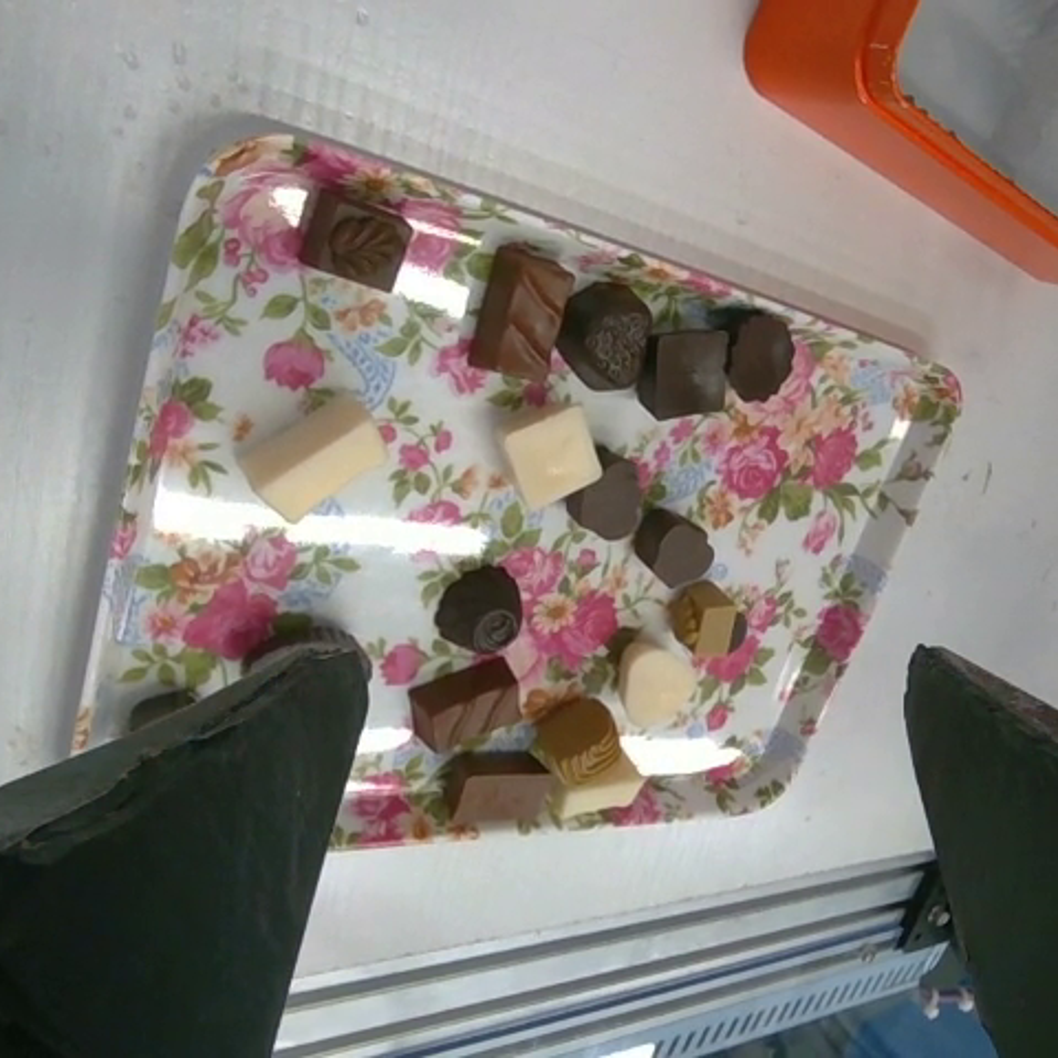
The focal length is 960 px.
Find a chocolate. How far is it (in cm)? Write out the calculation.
Position in the image: (527, 285)
Edge pixels: (504, 372), (537, 256)
Size in pixels = sqrt((537 - 504)^2 + (372 - 256)^2) = 121 px
Actual size ≈ 3.4 cm
Depth = focal length * actual size / size in pixels = 960 * 3.4 / 121 = 27.0 cm
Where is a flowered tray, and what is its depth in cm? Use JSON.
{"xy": [794, 472], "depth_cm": 37.5}
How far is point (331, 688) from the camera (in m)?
0.138
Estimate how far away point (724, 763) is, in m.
0.432
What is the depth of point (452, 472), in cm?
29.6
